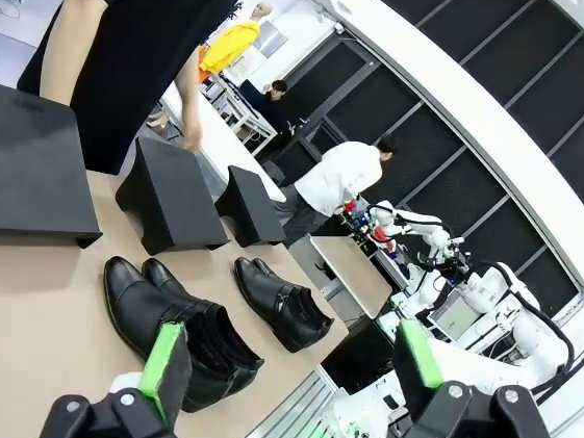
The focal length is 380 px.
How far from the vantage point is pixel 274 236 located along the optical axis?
45.00 inches

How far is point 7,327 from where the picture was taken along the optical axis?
0.342 metres

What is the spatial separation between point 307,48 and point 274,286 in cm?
453.4

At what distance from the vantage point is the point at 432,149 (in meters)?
4.369

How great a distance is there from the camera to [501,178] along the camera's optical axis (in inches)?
153.91

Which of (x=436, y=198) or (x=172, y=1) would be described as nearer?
(x=172, y=1)

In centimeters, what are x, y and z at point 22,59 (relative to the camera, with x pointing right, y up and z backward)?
(-142.1, 84.7, -150.3)

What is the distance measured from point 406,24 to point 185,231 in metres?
4.616

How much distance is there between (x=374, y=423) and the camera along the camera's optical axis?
37.88 inches

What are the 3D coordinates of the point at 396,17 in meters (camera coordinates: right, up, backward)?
(1.338, 2.613, -4.276)

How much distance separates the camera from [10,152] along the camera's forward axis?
40.7 cm

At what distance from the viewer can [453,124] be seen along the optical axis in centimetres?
414.5

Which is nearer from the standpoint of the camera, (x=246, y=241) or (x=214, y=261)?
(x=214, y=261)

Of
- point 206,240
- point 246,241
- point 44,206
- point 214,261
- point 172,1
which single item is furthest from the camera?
point 246,241

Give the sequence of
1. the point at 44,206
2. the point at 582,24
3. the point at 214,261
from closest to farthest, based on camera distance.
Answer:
the point at 44,206
the point at 214,261
the point at 582,24

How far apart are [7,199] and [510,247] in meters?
4.634

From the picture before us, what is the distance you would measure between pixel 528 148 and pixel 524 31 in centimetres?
149.0

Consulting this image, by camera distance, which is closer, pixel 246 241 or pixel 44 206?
pixel 44 206

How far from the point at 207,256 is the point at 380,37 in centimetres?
446.2

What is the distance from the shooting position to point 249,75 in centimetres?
489.8

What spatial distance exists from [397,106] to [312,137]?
1190 millimetres

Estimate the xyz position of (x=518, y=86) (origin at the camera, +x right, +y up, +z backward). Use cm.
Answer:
(263.1, 154.9, -365.3)

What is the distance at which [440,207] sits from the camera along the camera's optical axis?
4.328m
